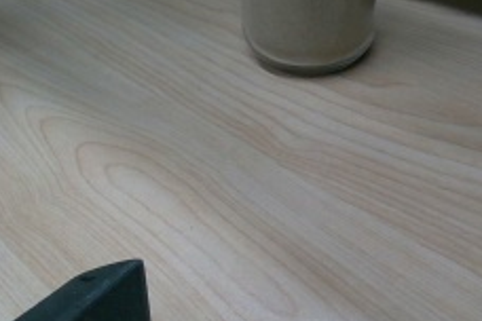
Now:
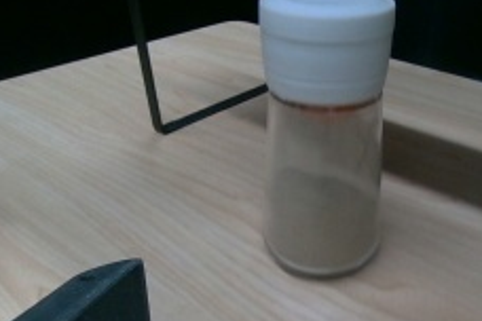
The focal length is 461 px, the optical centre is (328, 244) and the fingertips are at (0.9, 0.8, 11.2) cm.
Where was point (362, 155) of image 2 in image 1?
out of view
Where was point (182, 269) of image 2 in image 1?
[154, 68]
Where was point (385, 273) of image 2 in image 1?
[379, 73]
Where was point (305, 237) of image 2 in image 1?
[285, 27]
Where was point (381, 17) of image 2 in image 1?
out of view
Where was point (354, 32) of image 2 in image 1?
out of view
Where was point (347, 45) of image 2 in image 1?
out of view
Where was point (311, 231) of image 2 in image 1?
[291, 20]
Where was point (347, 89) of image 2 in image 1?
out of view
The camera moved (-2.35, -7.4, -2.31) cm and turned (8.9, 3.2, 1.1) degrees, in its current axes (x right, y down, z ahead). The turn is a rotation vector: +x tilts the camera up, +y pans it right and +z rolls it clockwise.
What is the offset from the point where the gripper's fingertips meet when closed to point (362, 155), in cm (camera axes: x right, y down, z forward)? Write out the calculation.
Match in image 1: out of view, so can't triangulate
Estimated depth ≈ 25.9 cm
Right of the camera = (x − centre x) × depth / focal length = (362 − 328) × 25.9 / 461 = 1.9 cm
Down from the camera = (y − centre y) × depth / focal length = (155 − 244) × 25.9 / 461 = -5.0 cm
Offset = (right, down, depth) − fingertips = (1.9, -5.0, 25.9) − (0.9, 0.8, 11.2) = (1.0, -5.8, 14.7) cm
If I closed now, would that point be between the fingertips? no
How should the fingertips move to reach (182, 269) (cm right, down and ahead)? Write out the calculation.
Match in image 1: (154, 68)
Lens distortion: small
Corrected for the turn = (154, 68) rotated by (-8.9, -3.2, -1.1) degrees = (130, 147)
Disparity in y = 147 − 269 = -122 px
Pixels from centre = 147 − 244 = -97 px
Depth = (focal length × move down − pixels from centre × move ahead) / disparity = (461 × (-7.4) − (-97) × (-2.31)) / (-122) = (-3411.4 − 224.07) / (-122) = -3635.47 / (-122) = 29.8 cm
Right of the camera = (x − centre x) × depth / focal length = (182 − 328) × 29.8 / 461 = -9.4 cm
Down from the camera = (y − centre y) × depth / focal length = (269 − 244) × 29.8 / 461 = 1.6 cm
Offset = (right, down, depth) − fingertips = (-9.4, 1.6, 29.8) − (0.9, 0.8, 11.2) = (-10.3, 0.8, 18.6) cm
If I closed now, would that point be between the fingertips? no
